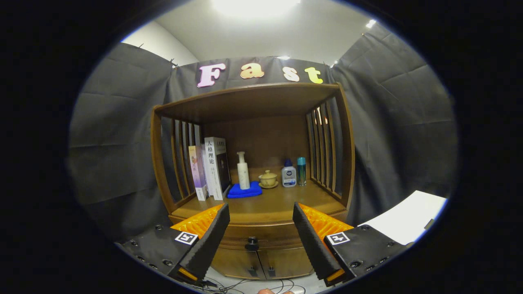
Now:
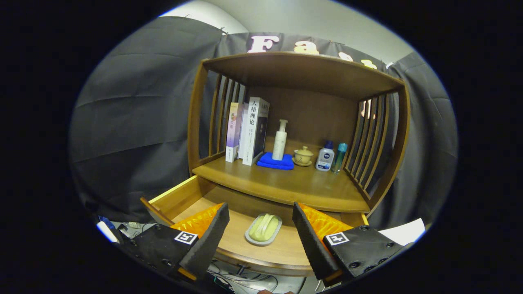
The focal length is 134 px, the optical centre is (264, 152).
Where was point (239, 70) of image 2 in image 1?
[190, 112]
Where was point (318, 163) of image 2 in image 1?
[284, 181]
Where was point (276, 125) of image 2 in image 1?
[235, 158]
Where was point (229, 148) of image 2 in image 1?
[197, 188]
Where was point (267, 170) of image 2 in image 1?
[238, 200]
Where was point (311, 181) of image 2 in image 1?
[283, 199]
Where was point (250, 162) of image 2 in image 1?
[221, 197]
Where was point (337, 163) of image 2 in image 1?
[301, 176]
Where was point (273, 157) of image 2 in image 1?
[241, 187]
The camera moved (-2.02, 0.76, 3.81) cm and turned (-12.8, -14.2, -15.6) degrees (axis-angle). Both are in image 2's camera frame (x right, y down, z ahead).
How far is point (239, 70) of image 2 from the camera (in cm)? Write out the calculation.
Same point in image 1: (190, 112)
Lens distortion: too large to triangulate
Estimated depth ≈ 35.1 cm
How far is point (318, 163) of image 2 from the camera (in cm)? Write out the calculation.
Same point in image 1: (284, 181)
Lens distortion: too large to triangulate
Estimated depth ≈ 49.8 cm
